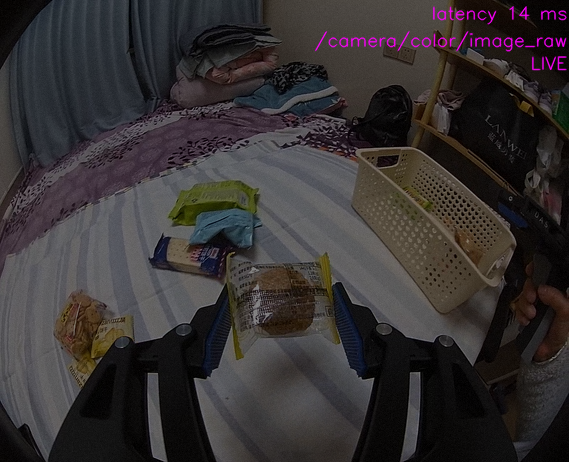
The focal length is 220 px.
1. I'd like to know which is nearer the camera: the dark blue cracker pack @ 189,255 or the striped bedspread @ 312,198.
The dark blue cracker pack is closer to the camera.
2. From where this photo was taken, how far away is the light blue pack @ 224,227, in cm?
Estimated at 27.2 centimetres.
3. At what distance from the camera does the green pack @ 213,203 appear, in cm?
About 32.9 centimetres.
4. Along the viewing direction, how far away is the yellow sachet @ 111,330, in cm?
About 19.4 centimetres from the camera.
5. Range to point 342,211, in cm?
37.6 centimetres, roughly.
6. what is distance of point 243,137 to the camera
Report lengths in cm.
The depth is 80.4 centimetres.
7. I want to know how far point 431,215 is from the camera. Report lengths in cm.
That's 38.5 centimetres.
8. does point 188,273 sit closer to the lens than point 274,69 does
yes
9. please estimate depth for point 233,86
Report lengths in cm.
Close to 107.5 centimetres.
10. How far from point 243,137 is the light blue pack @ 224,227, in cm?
roughly 65.4 centimetres
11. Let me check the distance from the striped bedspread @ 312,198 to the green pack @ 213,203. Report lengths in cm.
17.9 centimetres
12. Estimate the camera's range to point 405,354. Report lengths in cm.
About 5.6 centimetres.
